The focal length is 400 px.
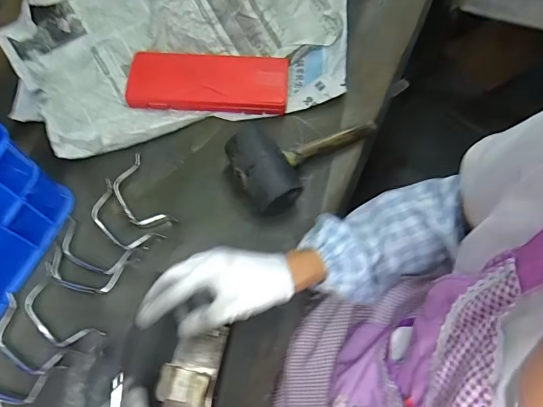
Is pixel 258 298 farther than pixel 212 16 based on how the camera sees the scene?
No

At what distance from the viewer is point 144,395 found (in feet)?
1.156

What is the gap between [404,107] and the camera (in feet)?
5.338

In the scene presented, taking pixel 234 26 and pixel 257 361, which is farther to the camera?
pixel 234 26

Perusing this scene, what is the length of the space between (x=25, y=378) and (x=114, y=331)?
11.3cm

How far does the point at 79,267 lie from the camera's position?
1.736 feet

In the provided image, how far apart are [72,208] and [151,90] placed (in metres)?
0.218

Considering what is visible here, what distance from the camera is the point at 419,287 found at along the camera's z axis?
53.1 cm

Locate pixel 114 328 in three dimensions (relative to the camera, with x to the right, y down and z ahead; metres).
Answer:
(-0.205, 0.163, 0.520)

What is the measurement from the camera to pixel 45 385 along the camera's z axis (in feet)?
1.569

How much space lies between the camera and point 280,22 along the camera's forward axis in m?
0.688

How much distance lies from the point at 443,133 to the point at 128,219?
1532 millimetres

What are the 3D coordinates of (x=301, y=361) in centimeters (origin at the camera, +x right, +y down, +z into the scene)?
(4.7, 24.9, 63.7)

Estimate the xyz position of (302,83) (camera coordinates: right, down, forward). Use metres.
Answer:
(0.052, -0.201, 0.678)

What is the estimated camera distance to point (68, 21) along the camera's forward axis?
2.137ft

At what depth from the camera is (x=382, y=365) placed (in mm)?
458

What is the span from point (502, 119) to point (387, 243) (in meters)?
1.623

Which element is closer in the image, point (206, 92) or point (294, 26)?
point (206, 92)

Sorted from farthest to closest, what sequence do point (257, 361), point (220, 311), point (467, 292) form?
point (257, 361)
point (220, 311)
point (467, 292)

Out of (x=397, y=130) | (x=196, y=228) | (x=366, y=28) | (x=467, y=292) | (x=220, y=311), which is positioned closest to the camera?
(x=467, y=292)

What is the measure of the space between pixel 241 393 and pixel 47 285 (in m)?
0.284

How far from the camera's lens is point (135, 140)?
0.599 m

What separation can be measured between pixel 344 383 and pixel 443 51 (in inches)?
53.26
